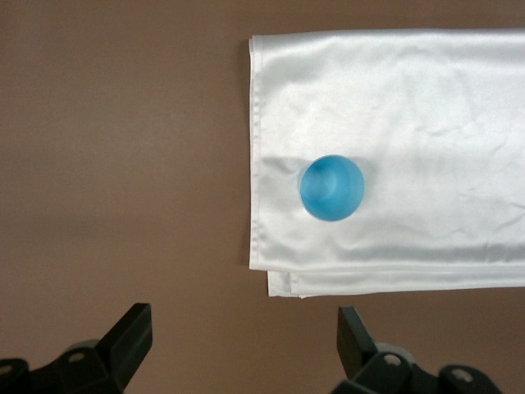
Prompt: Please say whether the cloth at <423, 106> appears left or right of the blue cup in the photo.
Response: right

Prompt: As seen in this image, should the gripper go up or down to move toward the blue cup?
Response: up

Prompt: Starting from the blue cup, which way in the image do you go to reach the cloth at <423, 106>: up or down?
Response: up

